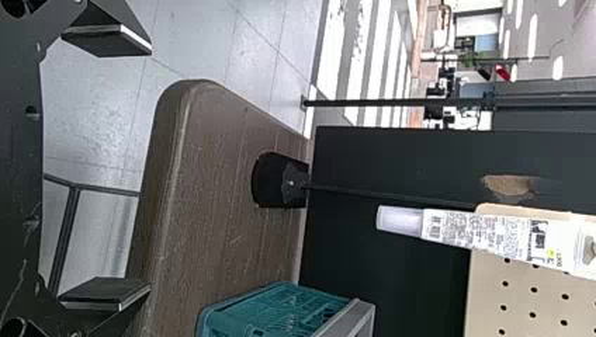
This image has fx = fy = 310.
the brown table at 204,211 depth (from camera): 32.9 centimetres
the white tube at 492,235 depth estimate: 31.6 centimetres
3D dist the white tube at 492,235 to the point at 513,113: 186.8 centimetres
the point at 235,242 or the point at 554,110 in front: the point at 235,242
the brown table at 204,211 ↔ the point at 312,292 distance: 22.8 centimetres
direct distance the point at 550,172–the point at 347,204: 28.0 centimetres
